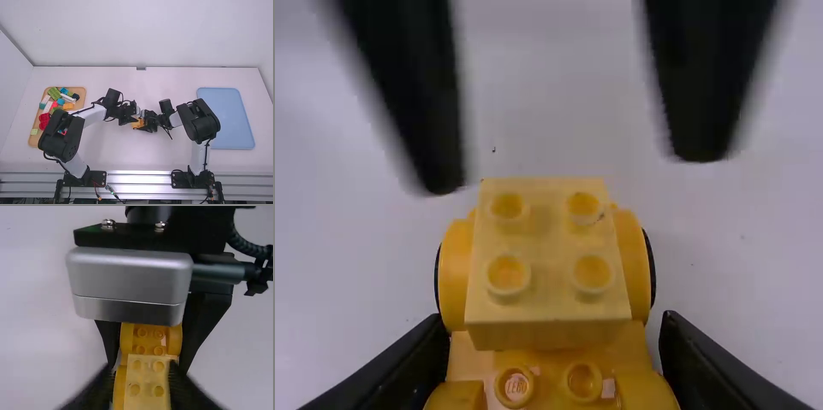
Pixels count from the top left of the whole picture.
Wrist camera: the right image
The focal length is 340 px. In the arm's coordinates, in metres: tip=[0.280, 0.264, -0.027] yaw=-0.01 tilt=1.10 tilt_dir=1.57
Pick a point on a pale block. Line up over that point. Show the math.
Pale block: at (548, 286)
Where the gripper would land: (552, 331)
Gap right in the picture: about 0.000 m
Gap up in the picture: about 0.001 m
Picture right, in the arm's axes = (cos(yaw), sin(yaw)) = (cos(-0.01), sin(-0.01)) = (1.000, -0.010)
Picture up, in the arm's axes = (-sin(yaw), cos(yaw)) = (0.010, 1.000)
Move = gap right * picture right + gap up * picture up = 0.000 * (1.000, -0.010) + 0.001 * (0.010, 1.000) = (0.000, 0.001) m
Target = tip + move = (0.280, 0.264) + (0.000, 0.001) = (0.280, 0.265) m
Length of the move = sqrt(0.000^2 + 0.001^2) = 0.001 m
Lined up before moving (within 0.02 m)? 0.001 < 0.02, so yes
